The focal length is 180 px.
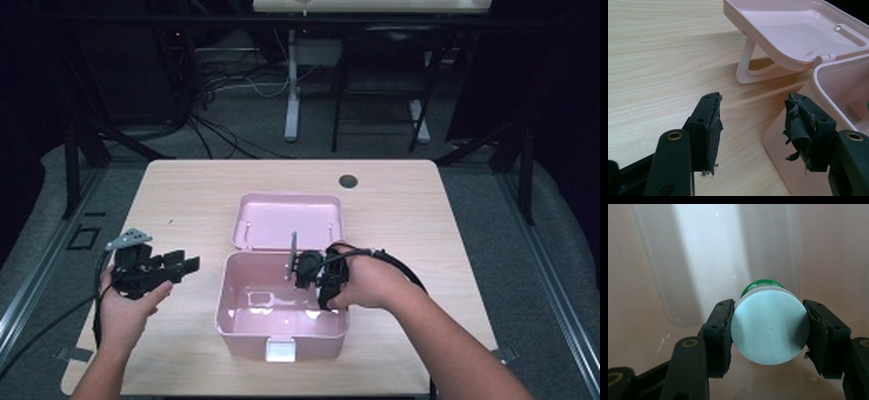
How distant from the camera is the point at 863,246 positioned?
0.591ft

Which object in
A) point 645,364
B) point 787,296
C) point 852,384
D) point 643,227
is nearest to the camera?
point 852,384

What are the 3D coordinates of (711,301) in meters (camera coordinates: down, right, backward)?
(0.000, -0.027, -0.184)

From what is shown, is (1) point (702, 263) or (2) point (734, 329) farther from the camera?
(1) point (702, 263)

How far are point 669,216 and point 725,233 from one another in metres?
0.051

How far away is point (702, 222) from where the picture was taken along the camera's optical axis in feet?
0.547

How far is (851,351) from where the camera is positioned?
63 millimetres

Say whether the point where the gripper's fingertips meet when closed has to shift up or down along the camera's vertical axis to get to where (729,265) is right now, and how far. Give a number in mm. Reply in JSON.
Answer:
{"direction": "up", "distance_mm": 42}

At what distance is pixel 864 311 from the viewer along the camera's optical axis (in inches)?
7.87

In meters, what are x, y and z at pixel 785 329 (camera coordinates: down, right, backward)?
(0.014, 0.023, -0.086)

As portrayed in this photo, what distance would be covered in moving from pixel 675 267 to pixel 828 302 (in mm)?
166

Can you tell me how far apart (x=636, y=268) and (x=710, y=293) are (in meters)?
0.072

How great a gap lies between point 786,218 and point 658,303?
0.496 feet

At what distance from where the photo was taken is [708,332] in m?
0.073

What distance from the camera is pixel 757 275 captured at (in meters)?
0.181

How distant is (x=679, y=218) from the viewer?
6.49 inches

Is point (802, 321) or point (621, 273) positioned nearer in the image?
point (802, 321)

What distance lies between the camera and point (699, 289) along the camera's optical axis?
0.181 metres

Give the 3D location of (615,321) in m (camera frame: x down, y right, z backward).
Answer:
(0.019, -0.120, -0.182)

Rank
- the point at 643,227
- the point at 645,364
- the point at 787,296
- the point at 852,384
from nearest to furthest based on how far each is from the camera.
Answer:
the point at 852,384 < the point at 787,296 < the point at 643,227 < the point at 645,364

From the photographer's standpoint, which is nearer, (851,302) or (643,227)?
(643,227)

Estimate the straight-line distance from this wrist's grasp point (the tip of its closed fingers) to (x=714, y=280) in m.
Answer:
0.085

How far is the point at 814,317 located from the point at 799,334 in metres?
0.011

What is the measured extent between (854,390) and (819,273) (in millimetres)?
147

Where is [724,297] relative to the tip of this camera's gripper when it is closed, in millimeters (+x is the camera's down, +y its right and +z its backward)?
(-11, -32, -73)

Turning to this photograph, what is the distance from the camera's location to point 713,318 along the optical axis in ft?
0.267

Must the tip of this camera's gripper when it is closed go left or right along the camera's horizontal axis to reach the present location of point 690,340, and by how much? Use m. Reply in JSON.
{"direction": "left", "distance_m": 0.036}
